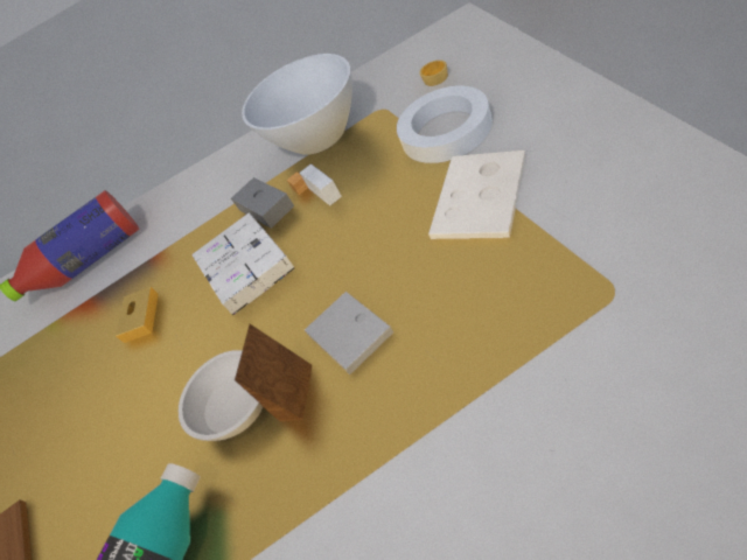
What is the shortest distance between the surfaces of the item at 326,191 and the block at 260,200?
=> 2.9 cm.
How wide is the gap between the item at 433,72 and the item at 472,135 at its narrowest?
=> 4.9 cm.
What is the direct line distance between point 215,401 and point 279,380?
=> 9.2 cm.
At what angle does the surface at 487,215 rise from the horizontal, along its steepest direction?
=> 0 deg.
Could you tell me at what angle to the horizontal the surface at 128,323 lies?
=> 1 deg.
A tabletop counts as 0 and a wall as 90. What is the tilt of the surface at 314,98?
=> 58 deg.
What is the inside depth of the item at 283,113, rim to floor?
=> 6.7 cm.
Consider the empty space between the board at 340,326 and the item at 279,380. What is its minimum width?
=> 1.8 cm.
